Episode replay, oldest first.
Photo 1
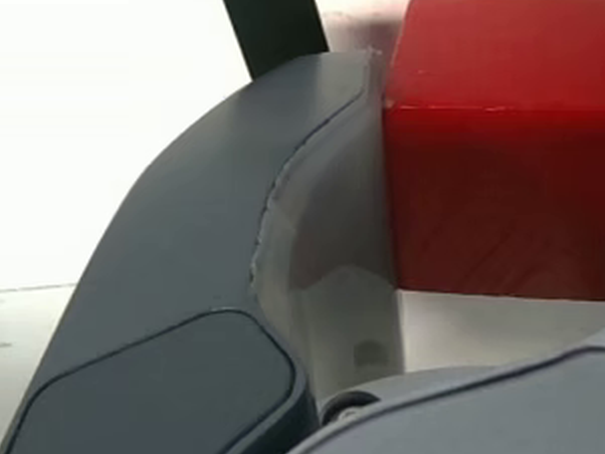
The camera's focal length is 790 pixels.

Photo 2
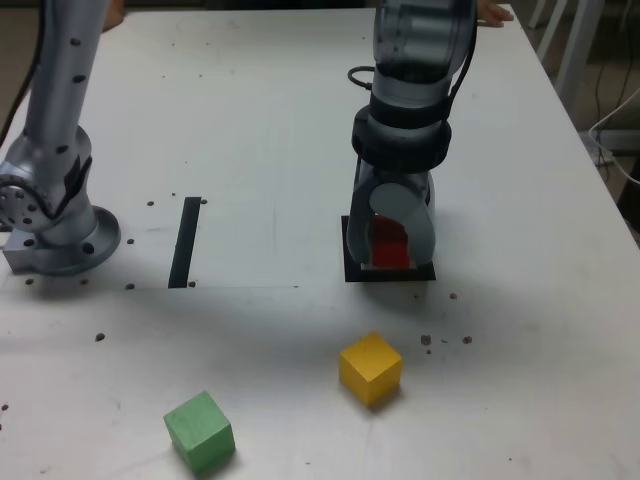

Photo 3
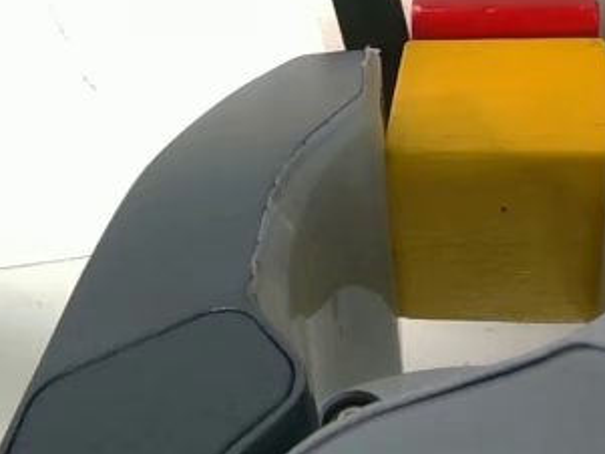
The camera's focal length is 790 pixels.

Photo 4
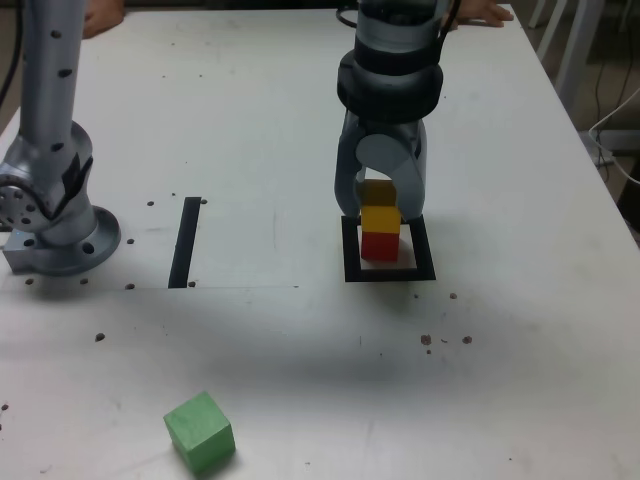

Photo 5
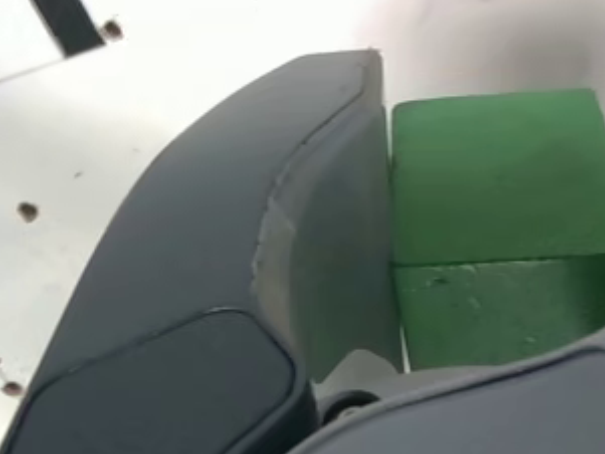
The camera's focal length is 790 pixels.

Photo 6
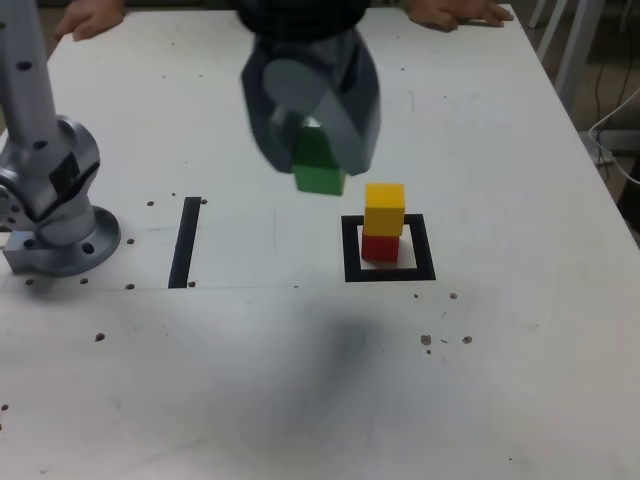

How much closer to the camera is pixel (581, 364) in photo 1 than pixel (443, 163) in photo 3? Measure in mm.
59 millimeters
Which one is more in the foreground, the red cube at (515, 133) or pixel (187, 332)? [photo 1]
Pixel (187, 332)
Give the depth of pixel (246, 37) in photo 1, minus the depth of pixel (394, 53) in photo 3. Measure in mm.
-54 millimeters
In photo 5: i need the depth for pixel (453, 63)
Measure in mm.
Approximately 314 millimeters
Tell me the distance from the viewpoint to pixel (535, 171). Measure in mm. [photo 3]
Approximately 119 millimeters
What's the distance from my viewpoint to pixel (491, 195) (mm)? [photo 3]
Approximately 122 millimeters
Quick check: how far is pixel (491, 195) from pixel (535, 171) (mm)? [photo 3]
Approximately 8 millimeters
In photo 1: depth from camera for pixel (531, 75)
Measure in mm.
Approximately 115 millimeters
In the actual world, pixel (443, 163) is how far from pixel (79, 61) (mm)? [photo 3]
Approximately 144 millimeters
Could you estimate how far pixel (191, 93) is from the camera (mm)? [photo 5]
Approximately 336 millimeters
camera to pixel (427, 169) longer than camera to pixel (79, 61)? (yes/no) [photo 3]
No
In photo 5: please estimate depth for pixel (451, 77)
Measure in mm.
Approximately 317 millimeters
